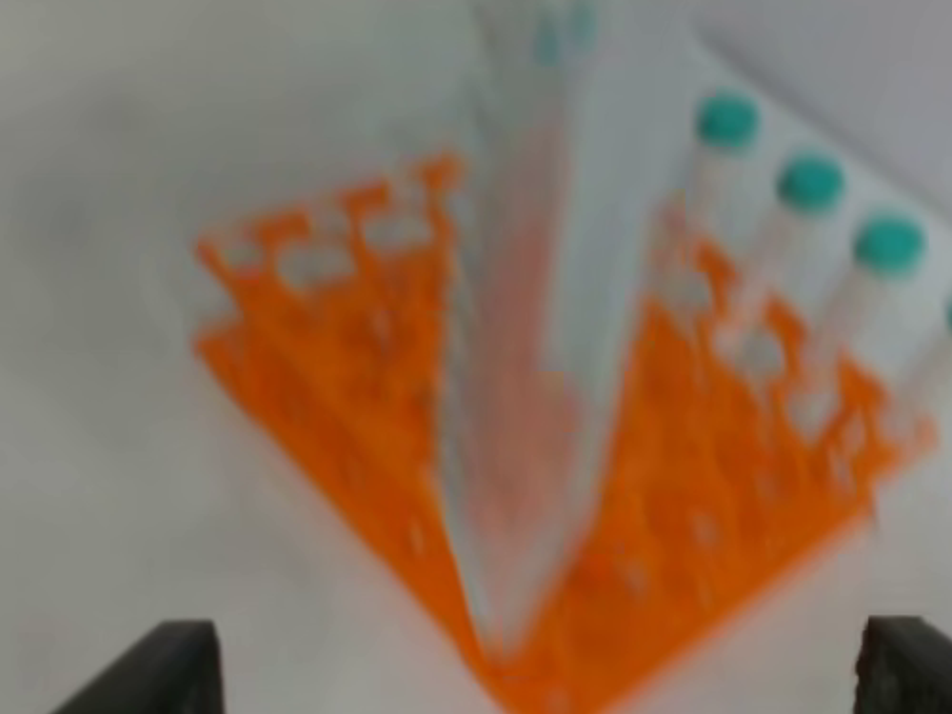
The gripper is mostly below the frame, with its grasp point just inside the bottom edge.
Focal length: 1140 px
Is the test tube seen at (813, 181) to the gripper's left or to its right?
right
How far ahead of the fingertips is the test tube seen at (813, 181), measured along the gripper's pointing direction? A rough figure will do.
about 27 cm
